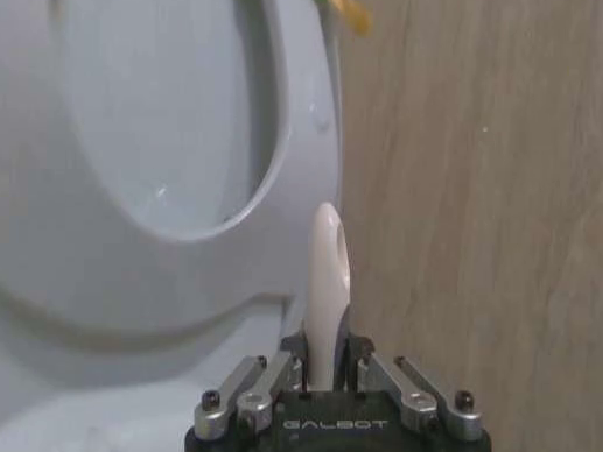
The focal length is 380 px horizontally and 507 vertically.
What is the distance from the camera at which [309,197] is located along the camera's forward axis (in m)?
0.39

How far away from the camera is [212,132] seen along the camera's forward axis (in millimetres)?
384

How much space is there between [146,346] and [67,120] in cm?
14.6

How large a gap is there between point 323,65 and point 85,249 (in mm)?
283

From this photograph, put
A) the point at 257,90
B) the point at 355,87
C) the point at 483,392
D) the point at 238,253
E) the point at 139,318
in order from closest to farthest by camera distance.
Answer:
the point at 139,318 < the point at 238,253 < the point at 257,90 < the point at 483,392 < the point at 355,87

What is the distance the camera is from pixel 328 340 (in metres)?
0.20

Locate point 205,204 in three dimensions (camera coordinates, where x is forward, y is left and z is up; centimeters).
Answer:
(37.8, 9.6, 1.6)

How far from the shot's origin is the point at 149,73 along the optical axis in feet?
1.10

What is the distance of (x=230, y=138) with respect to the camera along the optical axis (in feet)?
1.31

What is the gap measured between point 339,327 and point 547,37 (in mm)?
589

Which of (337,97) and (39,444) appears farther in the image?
(337,97)

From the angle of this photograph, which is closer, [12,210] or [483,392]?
[12,210]

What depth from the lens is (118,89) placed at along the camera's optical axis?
315 millimetres

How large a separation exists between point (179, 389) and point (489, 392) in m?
0.47

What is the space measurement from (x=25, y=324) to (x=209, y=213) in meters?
0.17

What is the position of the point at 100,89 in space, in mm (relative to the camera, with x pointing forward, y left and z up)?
(304, 161, 82)

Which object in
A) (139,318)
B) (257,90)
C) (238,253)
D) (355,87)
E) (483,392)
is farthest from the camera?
(355,87)

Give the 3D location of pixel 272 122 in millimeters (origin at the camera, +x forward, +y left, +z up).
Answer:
(394, 31, 81)

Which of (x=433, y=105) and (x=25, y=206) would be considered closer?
(x=25, y=206)

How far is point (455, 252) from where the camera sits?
631 mm

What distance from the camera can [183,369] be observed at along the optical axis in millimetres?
339

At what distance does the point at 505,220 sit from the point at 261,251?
42.9 cm

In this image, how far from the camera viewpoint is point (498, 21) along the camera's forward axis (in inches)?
24.78
